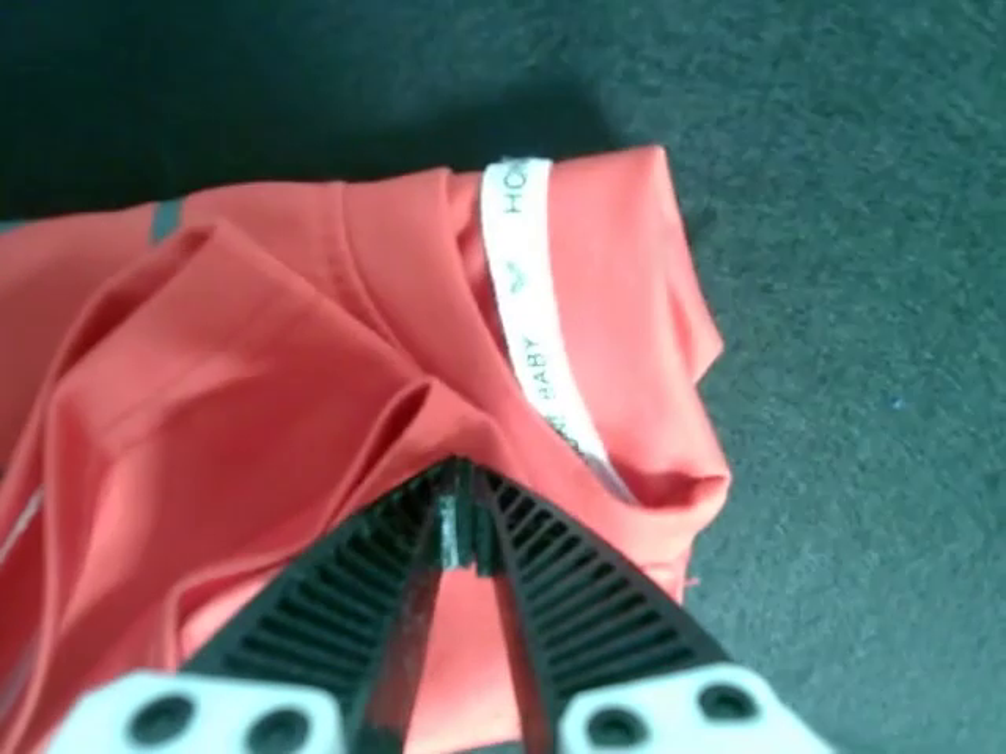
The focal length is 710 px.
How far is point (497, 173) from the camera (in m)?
0.117
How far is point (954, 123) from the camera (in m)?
0.148
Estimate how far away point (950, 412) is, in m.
0.160
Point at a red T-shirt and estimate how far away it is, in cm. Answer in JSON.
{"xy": [238, 395], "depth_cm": 12.5}
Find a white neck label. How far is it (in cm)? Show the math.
Position in the image: (527, 300)
Opposite edges: (505, 159), (577, 452)
Size in pixels = sqrt((577 - 505)**2 + (452 - 159)**2) = 302 px
Real size ~ 5.2 cm
Depth = focal length * real size / size in pixels = 710 * 5.2 / 302 = 12.2 cm
